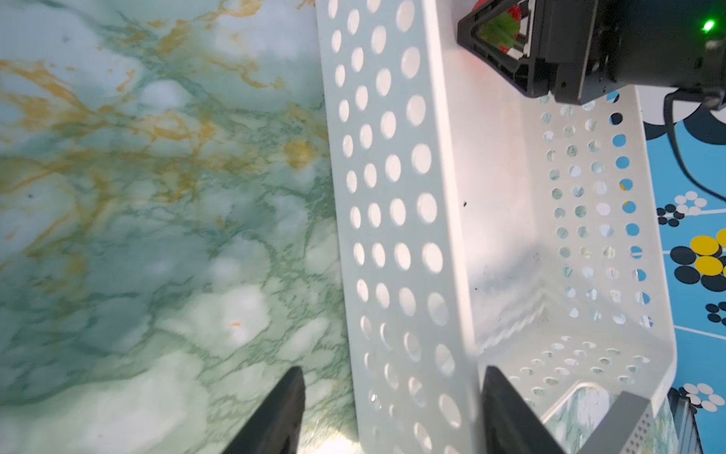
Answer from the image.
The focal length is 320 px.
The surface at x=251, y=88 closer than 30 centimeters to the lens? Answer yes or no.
yes

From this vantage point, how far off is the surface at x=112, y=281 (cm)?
approx. 11.1 centimeters

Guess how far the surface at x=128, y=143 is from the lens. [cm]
approx. 11.4 centimeters

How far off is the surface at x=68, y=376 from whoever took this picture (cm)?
approx. 10.5 centimeters

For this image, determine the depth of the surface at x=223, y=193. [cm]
approx. 13.0 centimeters

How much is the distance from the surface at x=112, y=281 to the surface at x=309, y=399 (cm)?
approx. 8.6 centimeters

